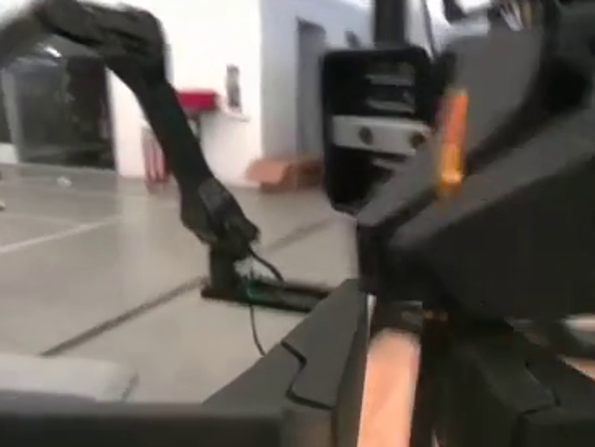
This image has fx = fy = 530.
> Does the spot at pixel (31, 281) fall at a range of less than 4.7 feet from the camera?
No
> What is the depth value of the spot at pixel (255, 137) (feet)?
Around 19.1 feet
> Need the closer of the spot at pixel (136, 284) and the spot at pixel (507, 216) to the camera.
The spot at pixel (507, 216)
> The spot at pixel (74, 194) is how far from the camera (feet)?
Around 18.7 feet
